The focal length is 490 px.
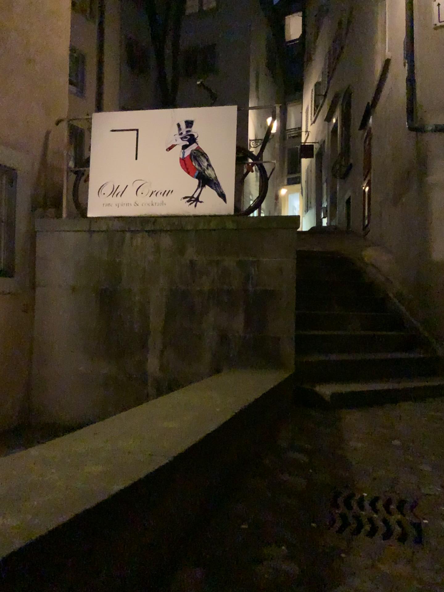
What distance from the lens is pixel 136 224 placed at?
404 cm

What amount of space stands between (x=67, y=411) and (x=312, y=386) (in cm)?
199

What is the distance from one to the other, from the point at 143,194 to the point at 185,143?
541mm

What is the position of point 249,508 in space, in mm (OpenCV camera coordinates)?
(115, 879, 1974)

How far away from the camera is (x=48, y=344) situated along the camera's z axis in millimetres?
4102

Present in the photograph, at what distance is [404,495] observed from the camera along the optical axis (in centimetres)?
221

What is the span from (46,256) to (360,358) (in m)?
2.88

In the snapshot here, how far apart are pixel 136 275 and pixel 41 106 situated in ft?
5.54

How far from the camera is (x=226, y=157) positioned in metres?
3.98

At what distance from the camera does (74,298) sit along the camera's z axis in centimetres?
409

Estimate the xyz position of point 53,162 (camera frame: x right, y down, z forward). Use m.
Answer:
(-1.48, -1.13, 4.35)

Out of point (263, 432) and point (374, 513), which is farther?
point (263, 432)

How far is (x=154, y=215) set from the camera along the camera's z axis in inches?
159

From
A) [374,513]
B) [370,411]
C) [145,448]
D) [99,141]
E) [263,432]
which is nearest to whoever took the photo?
[145,448]

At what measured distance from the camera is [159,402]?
7.77 feet

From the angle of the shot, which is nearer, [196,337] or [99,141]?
[196,337]

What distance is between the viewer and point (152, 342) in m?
3.95

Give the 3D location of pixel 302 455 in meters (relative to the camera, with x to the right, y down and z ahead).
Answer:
(0.44, 0.88, 2.62)

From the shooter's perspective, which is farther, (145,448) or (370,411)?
(370,411)

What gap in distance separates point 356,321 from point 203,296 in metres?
1.88

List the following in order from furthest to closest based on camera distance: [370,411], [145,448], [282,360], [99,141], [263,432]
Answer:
[99,141]
[282,360]
[370,411]
[263,432]
[145,448]

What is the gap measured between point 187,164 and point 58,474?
311 centimetres

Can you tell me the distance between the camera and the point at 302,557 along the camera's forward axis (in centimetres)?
163
